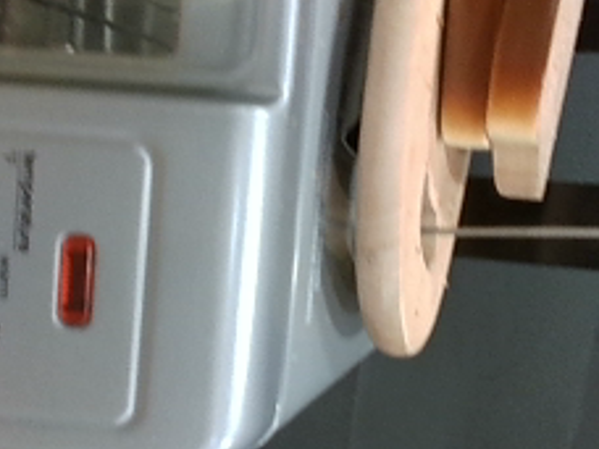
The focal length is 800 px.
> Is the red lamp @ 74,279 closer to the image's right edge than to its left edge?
No.
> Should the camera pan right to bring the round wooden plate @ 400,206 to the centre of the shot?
Yes.
